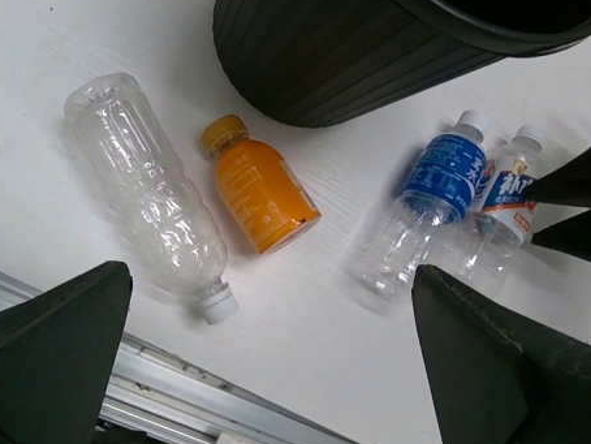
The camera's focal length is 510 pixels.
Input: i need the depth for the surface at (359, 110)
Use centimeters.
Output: About 42 cm
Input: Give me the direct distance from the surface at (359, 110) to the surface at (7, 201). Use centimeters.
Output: About 29 cm
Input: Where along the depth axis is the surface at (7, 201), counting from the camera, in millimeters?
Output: About 399 mm
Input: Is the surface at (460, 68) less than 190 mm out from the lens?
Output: Nope
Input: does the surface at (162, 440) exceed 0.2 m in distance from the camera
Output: Yep
